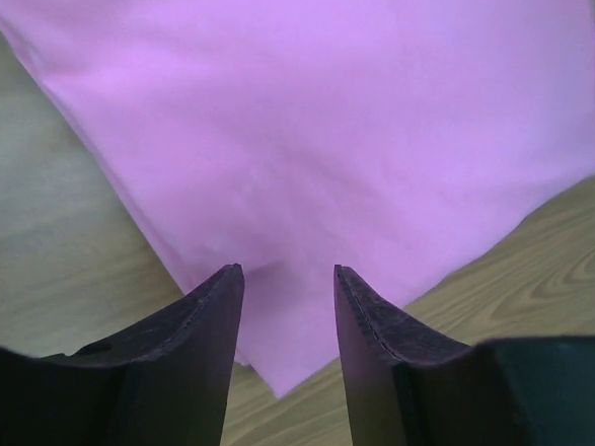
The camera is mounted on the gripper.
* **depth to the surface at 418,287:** 0.219 m.
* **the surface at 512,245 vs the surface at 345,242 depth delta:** 0.049 m.
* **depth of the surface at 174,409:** 0.069 m.
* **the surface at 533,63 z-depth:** 0.223 m.
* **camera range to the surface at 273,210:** 0.191 m.
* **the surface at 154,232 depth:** 0.180 m.
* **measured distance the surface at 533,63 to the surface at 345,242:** 0.150 m.
